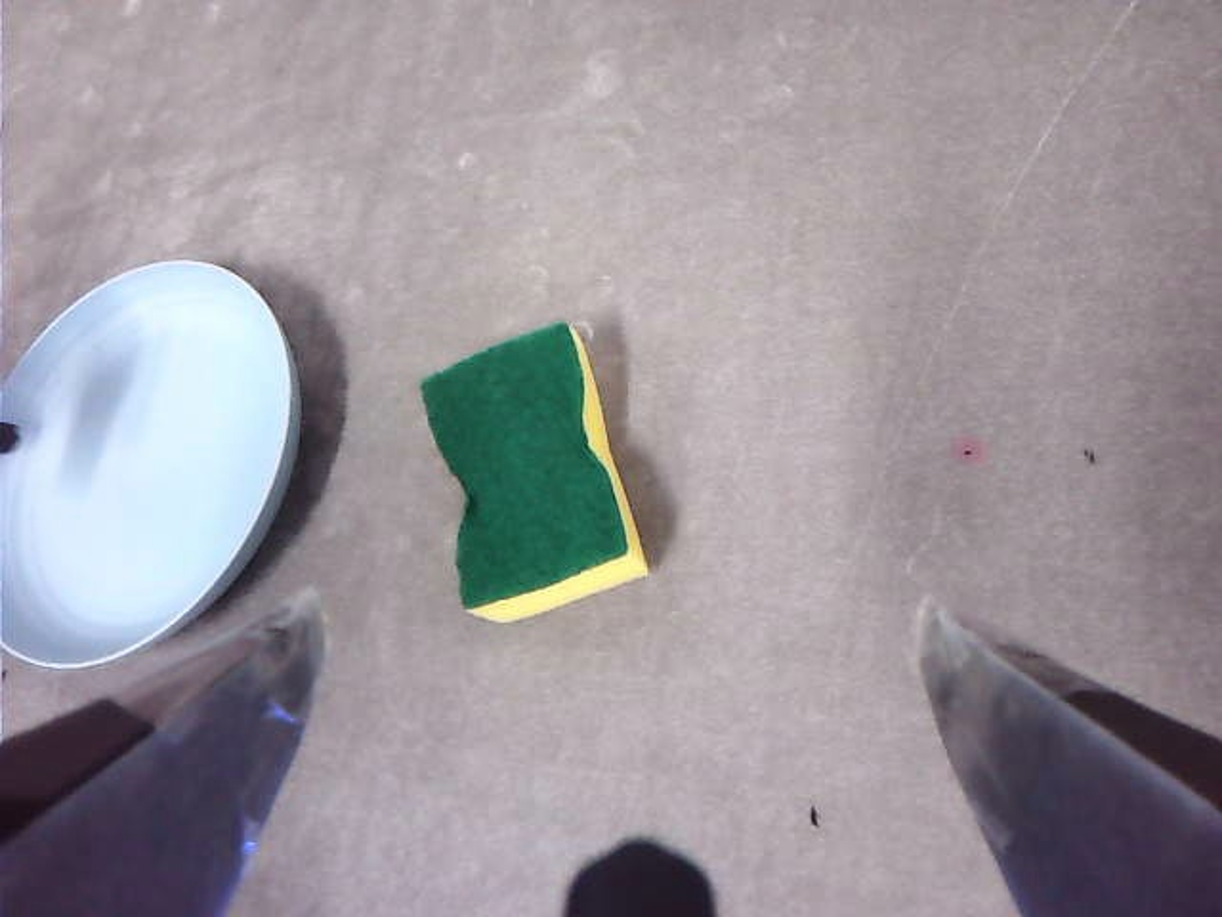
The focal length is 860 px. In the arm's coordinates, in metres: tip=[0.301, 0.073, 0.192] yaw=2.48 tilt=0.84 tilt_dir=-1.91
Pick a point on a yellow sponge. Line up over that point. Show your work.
Yellow sponge: pixel (539, 472)
Spot straight below the gripper: (793, 737)
Offset right in the picture ≈ -0.081 m
Offset up in the picture ≈ 0.091 m
Picture right, in the arm's axes = (cos(yaw), sin(yaw)) = (cos(2.48), sin(2.48)) = (-0.789, 0.614)
Picture up, in the arm's axes = (-sin(yaw), cos(yaw)) = (-0.614, -0.789)
Move = offset right × picture right + offset up × picture up = -0.081 × (-0.789, 0.614) + 0.091 × (-0.614, -0.789) = (0.008, -0.122) m
New position = tip + move = (0.301, 0.073) + (0.008, -0.122) = (0.309, -0.049) m
Distance to move = √(0.008² + (-0.122)²) = 0.122 m
Lined up before the move (within 0.02 m)? 0.122 ≥ 0.02, so no
